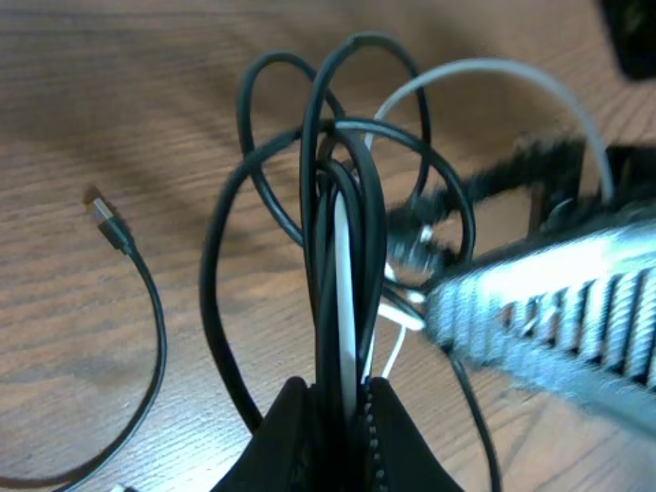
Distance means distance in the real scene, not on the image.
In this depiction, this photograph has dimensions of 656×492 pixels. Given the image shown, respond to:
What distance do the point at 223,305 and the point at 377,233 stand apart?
0.209 meters

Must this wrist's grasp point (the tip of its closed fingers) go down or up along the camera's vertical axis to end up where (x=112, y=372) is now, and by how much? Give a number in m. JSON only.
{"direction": "down", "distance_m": 0.039}

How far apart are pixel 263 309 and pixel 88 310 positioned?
4.03 inches

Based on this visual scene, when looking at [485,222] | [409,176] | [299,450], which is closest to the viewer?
[299,450]

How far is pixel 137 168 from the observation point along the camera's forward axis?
275 mm

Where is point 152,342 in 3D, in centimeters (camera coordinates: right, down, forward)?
(-10.5, 5.7, 26.7)

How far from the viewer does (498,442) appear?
361mm

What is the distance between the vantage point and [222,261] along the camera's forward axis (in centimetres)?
28.9

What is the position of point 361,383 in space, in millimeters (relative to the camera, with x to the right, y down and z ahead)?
(7, 27, 88)

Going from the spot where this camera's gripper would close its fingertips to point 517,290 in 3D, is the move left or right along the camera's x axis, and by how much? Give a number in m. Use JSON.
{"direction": "right", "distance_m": 0.036}

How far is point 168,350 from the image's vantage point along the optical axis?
0.886 ft

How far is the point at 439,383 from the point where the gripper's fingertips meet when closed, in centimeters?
27.4

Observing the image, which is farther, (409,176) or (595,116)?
(595,116)

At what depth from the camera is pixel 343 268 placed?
92 mm

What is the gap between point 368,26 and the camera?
360 millimetres

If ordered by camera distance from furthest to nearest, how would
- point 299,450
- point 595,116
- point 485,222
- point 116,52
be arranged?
point 595,116 → point 485,222 → point 116,52 → point 299,450

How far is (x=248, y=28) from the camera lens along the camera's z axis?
317 millimetres

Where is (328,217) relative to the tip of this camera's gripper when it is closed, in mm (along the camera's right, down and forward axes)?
(-1, -40, 1)

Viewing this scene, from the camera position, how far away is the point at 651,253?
8.1 centimetres

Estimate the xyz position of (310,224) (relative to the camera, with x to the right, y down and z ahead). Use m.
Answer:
(-0.004, -0.005, 0.100)

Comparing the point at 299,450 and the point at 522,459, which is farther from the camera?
the point at 522,459

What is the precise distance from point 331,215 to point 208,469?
9.32 inches

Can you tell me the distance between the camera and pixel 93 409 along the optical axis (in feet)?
0.821

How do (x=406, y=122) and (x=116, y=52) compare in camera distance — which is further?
(x=406, y=122)

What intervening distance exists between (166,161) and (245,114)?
0.062 m

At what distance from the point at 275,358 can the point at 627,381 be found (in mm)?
234

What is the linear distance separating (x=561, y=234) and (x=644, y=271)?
0.018 m
